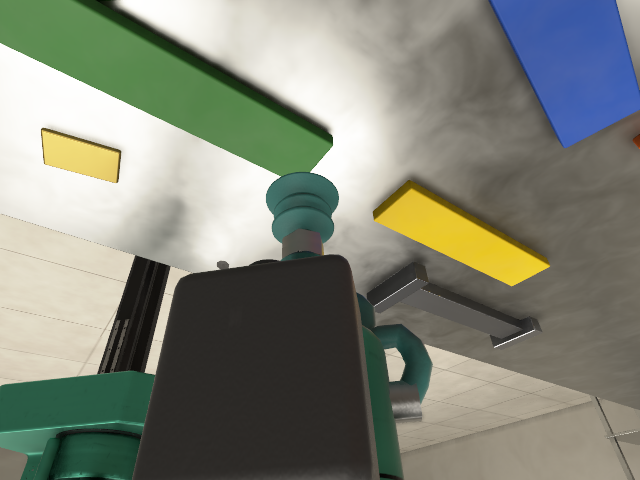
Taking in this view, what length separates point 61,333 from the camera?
2.42 metres

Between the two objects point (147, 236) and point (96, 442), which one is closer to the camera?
point (147, 236)

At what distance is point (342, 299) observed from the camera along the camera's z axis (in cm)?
6.1

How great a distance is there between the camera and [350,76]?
0.30 meters

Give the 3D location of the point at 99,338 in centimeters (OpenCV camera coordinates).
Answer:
(-139.6, 62.3, 249.6)

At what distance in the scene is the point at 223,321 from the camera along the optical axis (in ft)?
0.20

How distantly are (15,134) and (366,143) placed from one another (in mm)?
292

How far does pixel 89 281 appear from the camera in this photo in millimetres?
1996

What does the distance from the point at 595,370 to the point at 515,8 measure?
0.83 metres

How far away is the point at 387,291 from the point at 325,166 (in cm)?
20.8

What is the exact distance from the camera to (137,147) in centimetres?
33.9

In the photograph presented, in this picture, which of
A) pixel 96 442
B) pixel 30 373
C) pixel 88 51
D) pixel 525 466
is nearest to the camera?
pixel 88 51

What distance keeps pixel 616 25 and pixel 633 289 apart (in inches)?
17.46

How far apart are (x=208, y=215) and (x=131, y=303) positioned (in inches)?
35.58

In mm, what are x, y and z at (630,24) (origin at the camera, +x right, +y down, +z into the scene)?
(216, -150, 274)

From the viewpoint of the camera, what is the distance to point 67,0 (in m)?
0.24

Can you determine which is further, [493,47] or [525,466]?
[525,466]

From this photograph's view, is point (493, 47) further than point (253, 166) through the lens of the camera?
No

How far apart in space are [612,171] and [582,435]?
4703 millimetres

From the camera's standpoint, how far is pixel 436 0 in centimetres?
25.7

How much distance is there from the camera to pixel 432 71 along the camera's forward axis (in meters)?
0.29

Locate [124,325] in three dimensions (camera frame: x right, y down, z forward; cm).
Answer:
(-55.6, 24.3, 112.1)

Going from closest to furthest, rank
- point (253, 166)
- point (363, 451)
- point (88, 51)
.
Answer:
point (363, 451)
point (88, 51)
point (253, 166)
